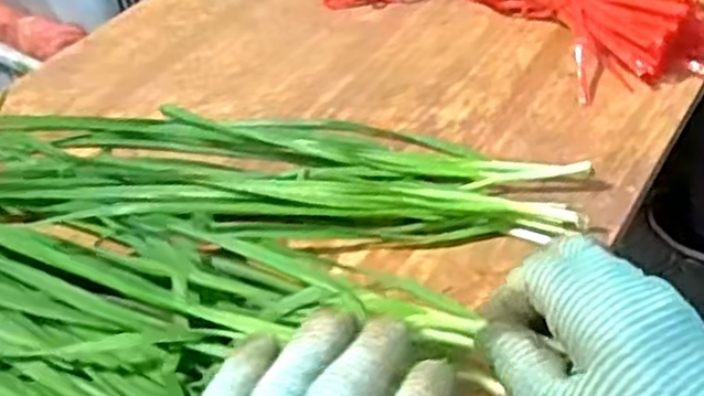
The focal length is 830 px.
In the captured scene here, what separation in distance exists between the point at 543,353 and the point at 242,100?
333mm

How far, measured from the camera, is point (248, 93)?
58.8 centimetres

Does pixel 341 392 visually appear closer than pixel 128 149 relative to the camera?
Yes

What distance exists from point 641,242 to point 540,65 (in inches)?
27.63

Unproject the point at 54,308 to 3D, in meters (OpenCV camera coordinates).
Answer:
(-0.139, 0.052, 0.432)

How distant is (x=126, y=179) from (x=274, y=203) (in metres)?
0.10

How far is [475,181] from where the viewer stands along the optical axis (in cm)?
46.2

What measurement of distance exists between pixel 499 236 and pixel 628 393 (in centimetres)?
17.0

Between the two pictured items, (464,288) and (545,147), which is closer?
(464,288)

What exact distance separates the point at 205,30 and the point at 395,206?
0.28m

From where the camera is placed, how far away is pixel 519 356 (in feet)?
1.02

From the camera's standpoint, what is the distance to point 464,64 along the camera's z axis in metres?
0.57

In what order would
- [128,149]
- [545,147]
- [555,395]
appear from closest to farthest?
1. [555,395]
2. [545,147]
3. [128,149]

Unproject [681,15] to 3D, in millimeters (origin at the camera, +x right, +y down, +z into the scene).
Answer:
(207, -115, 495)

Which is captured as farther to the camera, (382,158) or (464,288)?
(382,158)

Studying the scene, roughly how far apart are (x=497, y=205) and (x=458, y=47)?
7.44 inches

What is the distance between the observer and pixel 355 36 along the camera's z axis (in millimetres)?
617

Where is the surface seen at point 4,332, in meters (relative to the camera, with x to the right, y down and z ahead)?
(-0.157, 0.061, 0.422)

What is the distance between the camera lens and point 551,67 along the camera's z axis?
55.1cm

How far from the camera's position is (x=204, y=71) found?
617 millimetres

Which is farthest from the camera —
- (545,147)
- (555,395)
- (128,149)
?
(128,149)

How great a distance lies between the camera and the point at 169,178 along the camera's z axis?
0.51 m

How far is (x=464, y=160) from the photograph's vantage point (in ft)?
1.58
